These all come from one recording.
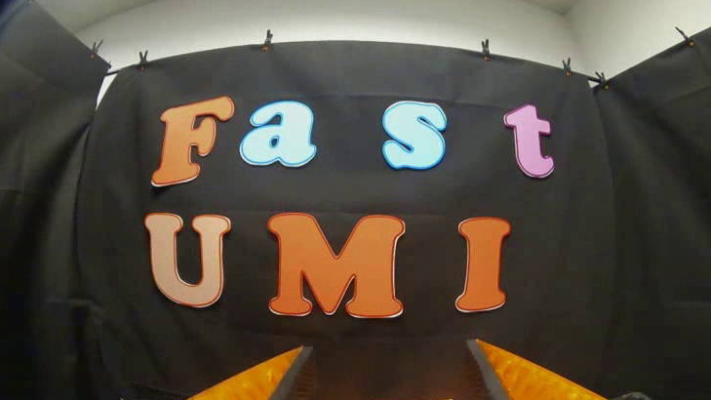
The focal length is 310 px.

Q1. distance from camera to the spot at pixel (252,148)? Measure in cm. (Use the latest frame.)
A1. 89

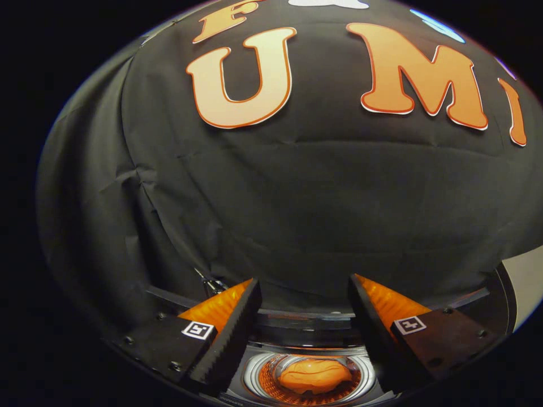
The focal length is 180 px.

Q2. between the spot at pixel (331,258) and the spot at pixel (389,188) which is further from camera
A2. spot at pixel (331,258)

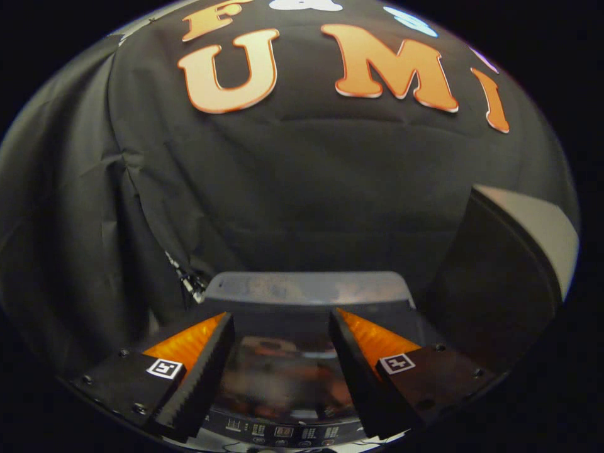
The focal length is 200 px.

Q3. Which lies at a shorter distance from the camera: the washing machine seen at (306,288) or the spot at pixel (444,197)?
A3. washing machine seen at (306,288)

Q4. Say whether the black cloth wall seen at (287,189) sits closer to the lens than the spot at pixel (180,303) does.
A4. yes

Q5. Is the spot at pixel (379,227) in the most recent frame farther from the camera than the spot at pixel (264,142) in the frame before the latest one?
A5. yes

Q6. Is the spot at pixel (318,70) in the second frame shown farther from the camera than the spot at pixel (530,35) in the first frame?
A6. no

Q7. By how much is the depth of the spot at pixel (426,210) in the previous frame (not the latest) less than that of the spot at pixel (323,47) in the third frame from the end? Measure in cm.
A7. 64

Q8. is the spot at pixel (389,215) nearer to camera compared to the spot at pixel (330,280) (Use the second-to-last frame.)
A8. yes

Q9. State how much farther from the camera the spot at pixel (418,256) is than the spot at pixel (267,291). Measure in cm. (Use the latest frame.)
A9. 32

